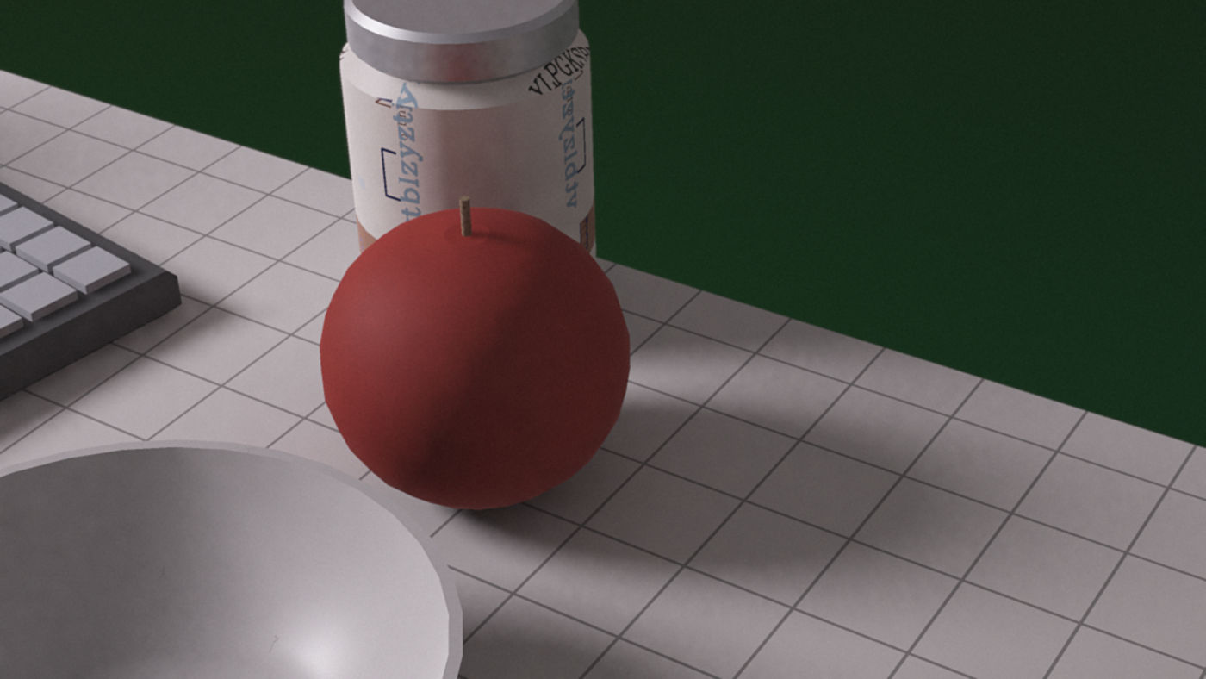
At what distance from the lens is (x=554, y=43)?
543 millimetres

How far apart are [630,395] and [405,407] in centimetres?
9.9

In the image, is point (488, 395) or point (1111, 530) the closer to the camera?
point (488, 395)

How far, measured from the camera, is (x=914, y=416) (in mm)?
551

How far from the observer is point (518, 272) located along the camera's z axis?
0.48 metres

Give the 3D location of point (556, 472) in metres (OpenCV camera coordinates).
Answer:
(-0.012, 0.033, 0.497)

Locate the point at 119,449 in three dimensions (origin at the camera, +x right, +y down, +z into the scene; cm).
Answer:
(-11.5, 2.6, 47.7)

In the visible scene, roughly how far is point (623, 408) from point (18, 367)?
17.1 centimetres

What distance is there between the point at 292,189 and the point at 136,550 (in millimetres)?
214

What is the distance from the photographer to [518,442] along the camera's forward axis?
0.48 meters

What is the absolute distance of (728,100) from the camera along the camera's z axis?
2783mm

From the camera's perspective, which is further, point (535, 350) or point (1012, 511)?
point (1012, 511)

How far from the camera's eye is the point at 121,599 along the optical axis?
475 mm

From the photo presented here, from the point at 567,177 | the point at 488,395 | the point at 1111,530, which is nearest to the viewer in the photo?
the point at 488,395

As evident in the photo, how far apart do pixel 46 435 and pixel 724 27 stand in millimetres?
2501

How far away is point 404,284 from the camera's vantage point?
484mm

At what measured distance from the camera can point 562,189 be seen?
0.56 meters

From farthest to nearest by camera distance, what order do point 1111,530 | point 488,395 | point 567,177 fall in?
1. point 567,177
2. point 1111,530
3. point 488,395

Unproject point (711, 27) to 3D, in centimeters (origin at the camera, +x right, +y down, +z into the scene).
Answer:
(16.1, -46.6, 298.4)

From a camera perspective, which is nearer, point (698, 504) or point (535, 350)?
point (535, 350)

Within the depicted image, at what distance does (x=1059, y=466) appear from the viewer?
531mm

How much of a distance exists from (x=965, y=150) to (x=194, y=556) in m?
2.26
